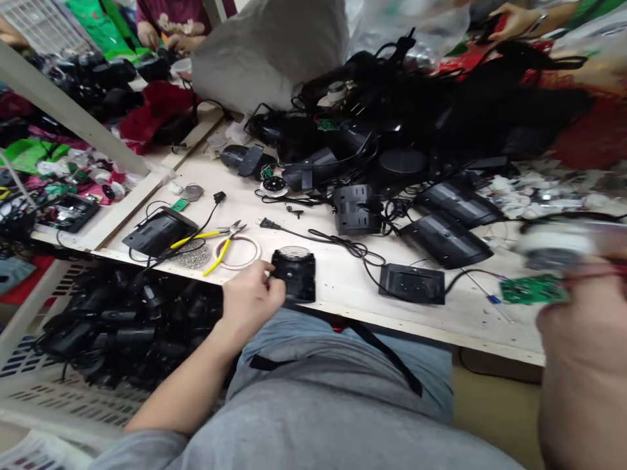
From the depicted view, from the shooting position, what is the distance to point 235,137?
0.531m

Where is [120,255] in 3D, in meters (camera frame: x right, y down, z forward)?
(-0.417, 0.060, 0.365)

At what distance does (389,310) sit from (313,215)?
10.23 inches

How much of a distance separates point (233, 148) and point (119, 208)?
1.077ft

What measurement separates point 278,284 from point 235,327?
8.9 centimetres

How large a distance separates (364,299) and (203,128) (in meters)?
0.699

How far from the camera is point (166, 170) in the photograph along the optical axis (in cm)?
44.7

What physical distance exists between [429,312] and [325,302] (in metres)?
0.160

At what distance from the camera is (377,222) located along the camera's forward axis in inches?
14.19

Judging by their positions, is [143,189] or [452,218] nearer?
[452,218]

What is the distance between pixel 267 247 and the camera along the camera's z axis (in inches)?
15.26

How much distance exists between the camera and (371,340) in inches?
17.64

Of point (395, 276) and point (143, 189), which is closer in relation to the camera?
point (395, 276)

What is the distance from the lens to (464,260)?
33.9 cm

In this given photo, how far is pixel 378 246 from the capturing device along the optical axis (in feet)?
1.328

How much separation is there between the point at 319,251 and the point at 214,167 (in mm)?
397

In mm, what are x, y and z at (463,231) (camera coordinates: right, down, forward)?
(215, -5, 352)

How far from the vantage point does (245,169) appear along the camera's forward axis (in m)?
0.393

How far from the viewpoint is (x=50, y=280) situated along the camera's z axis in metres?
0.604

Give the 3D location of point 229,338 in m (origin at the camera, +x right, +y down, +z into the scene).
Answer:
(-0.107, 0.174, 0.240)
